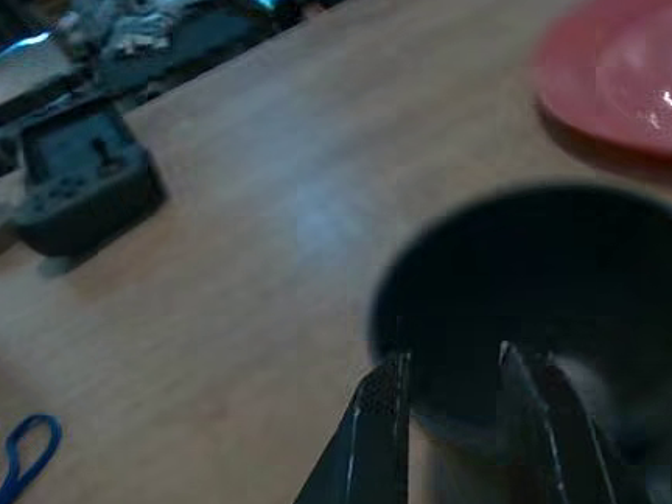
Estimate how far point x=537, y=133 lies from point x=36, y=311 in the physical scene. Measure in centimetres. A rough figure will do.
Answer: 30 cm
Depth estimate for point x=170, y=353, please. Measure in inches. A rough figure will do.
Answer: 12 in
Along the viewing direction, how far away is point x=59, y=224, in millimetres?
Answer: 410 mm
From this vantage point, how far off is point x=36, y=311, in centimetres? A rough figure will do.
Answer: 39 cm
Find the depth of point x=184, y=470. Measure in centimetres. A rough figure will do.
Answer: 25 cm
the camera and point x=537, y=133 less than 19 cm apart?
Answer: no
